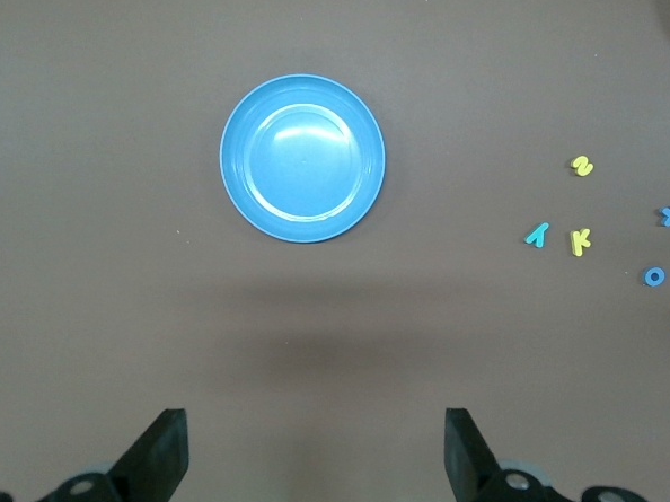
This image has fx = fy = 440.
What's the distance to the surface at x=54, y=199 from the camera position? 56.0 centimetres.
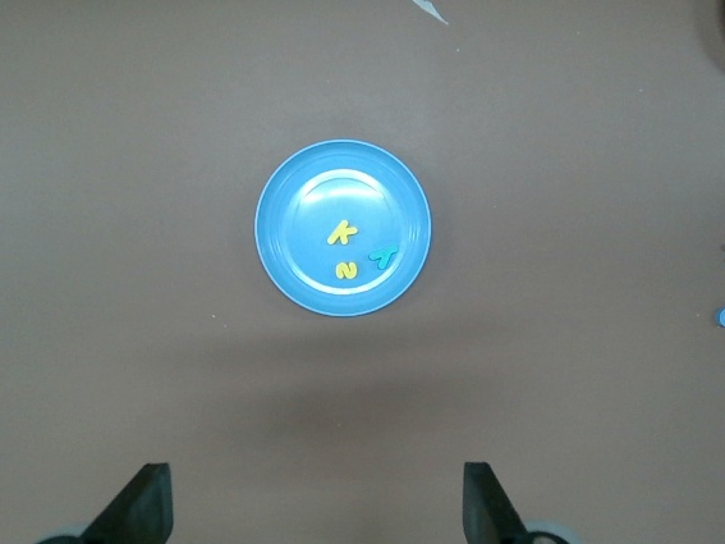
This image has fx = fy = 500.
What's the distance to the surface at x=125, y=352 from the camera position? 58.5 centimetres.
